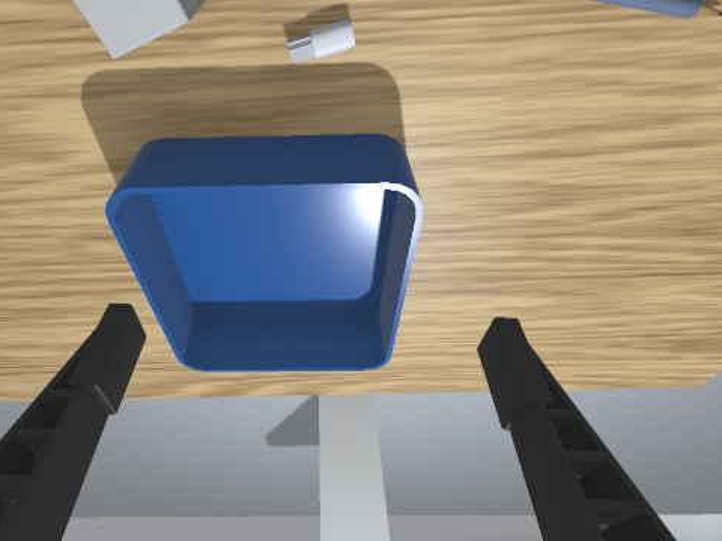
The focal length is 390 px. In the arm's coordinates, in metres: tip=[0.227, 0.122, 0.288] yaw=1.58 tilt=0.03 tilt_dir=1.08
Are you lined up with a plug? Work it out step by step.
Plug: at (322, 41)
Where the gripper would land: (312, 82)
Error right in the image ≈ 0.005 m
Error up in the image ≈ 0.029 m
Image right, in the arm's axes = (cos(yaw), sin(yaw)) = (cos(1.58), sin(1.58)) = (-0.009, 1.000)
Image up, in the arm's axes = (-sin(yaw), cos(yaw)) = (-1.000, -0.009)
Move = error right × image right + error up × image up = 0.005 × (-0.009, 1.000) + 0.029 × (-1.000, -0.009) = (-0.029, 0.005) m
New position = tip + move = (0.227, 0.122) + (-0.029, 0.005) = (0.198, 0.127) m
Distance to move = √((-0.029)² + 0.005²) = 0.029 m
Lined up (within 0.02 m)? 0.029 ≥ 0.02, so no
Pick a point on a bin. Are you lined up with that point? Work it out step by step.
Bin: at (271, 247)
Where the gripper would land: (312, 82)
Error right in the image ≈ -0.035 m
Error up in the image ≈ -0.148 m
Image right, in the arm's axes = (cos(yaw), sin(yaw)) = (cos(1.58), sin(1.58)) = (-0.009, 1.000)
Image up, in the arm's axes = (-sin(yaw), cos(yaw)) = (-1.000, -0.009)
Move = error right × image right + error up × image up = -0.035 × (-0.009, 1.000) + (-0.148) × (-1.000, -0.009) = (0.148, -0.034) m
New position = tip + move = (0.227, 0.122) + (0.148, -0.034) = (0.375, 0.088) m
Distance to move = √(0.148² + (-0.034)²) = 0.152 m
Lined up (within 0.02 m)? 0.152 ≥ 0.02, so no
